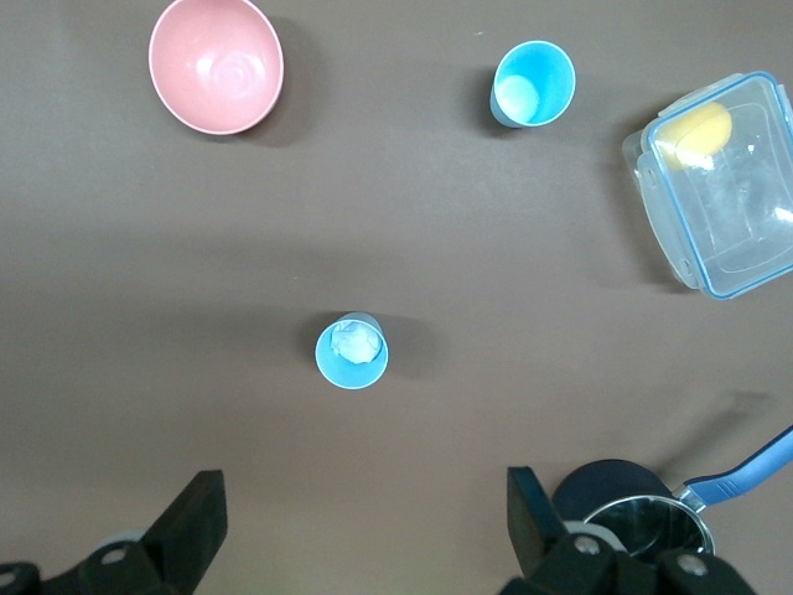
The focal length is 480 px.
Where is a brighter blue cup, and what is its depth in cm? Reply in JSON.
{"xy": [533, 92], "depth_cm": 51.9}
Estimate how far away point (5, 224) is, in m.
0.555
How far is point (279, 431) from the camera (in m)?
0.609
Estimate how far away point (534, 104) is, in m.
0.521
